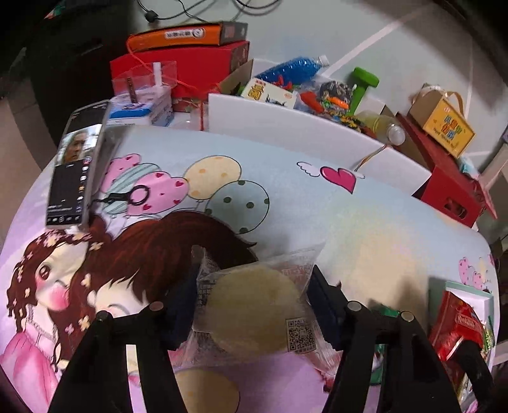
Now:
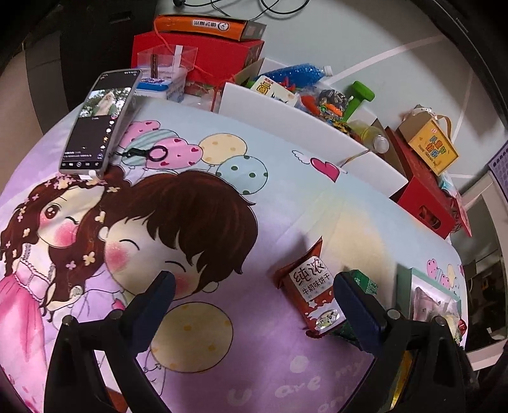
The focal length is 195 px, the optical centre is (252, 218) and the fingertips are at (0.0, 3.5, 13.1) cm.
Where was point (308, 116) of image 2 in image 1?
[309, 116]
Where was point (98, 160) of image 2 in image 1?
[78, 213]
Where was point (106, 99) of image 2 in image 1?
[78, 142]
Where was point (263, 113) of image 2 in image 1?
[259, 121]
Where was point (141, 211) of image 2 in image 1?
[125, 271]
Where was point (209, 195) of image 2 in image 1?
[196, 243]
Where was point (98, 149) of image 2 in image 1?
[76, 201]
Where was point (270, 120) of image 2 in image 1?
[267, 128]
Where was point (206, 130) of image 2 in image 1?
[191, 156]
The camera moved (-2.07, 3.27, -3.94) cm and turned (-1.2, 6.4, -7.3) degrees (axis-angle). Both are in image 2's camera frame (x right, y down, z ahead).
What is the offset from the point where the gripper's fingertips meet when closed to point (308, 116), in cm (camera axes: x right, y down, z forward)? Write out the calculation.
Same point in image 1: (309, 116)
Lens distortion: too large to triangulate
Depth by eye ≈ 28.0 cm
Right of the camera ≈ 9.1 cm
Down from the camera ≈ -16.7 cm
Offset = (right, down, depth) - fingertips = (9.1, -16.7, 28.0) - (0.0, 3.5, 13.1) = (9.1, -20.2, 14.9) cm
Between the fingers? no
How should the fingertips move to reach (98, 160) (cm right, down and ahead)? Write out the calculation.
Same point in image 1: (78, 213)
Lens distortion: too large to triangulate
Depth by eye ≈ 15.7 cm
Right of the camera ≈ -16.8 cm
Down from the camera ≈ -6.4 cm
Offset = (right, down, depth) - fingertips = (-16.8, -6.4, 15.7) - (0.0, 3.5, 13.1) = (-16.8, -9.9, 2.6) cm
Between the fingers? no
